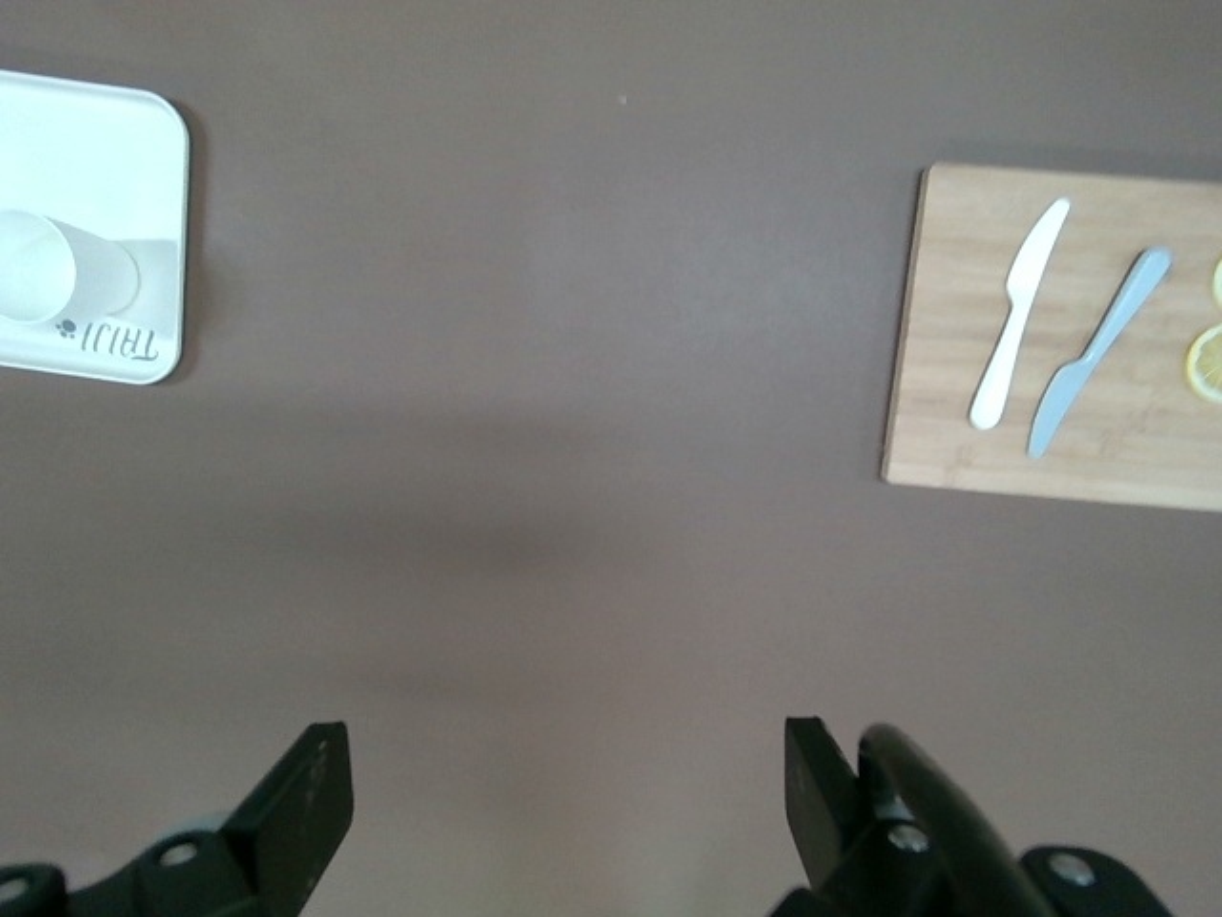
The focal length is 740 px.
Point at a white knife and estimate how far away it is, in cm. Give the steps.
Location: (1033, 256)
Endpoints: (977, 426), (1050, 205)
Size in pixels = √((1050 − 977)² + (426 − 205)²) = 233 px
Real size ≈ 16.8 cm
Depth = focal length × real size ÷ size in pixels = 740 × 16.8 ÷ 233 = 53.4 cm
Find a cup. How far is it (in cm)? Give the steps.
Location: (62, 272)
Endpoints: (69, 226), (69, 318)
Size in pixels = 318 − 226 = 92 px
Real size ≈ 6.6 cm
Depth = focal length × real size ÷ size in pixels = 740 × 6.6 ÷ 92 = 53.1 cm
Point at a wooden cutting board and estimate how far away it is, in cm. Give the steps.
Location: (1138, 440)
Endpoints: (1051, 495), (1077, 173)
Size in pixels = √((1077 − 1051)² + (495 − 173)²) = 323 px
Real size ≈ 23.9 cm
Depth = focal length × real size ÷ size in pixels = 740 × 23.9 ÷ 323 = 54.8 cm
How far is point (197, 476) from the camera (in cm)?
60.4
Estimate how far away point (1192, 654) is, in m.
0.599
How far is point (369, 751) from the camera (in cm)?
63.7
